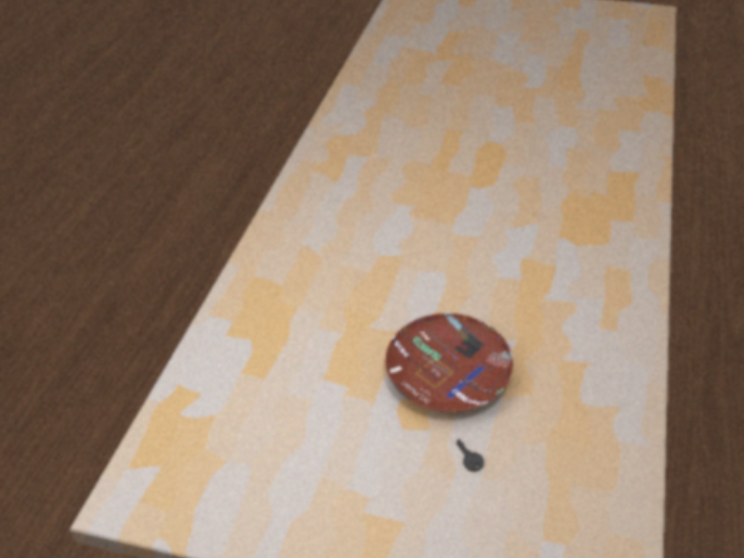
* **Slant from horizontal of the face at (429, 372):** 0 degrees
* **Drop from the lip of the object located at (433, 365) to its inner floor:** 0.7in
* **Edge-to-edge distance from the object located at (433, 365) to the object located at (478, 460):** 1.2in
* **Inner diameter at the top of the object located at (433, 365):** 6.0in
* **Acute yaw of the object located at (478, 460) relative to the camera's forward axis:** 34 degrees
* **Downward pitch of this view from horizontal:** 44 degrees
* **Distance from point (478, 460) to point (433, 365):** 5.8in
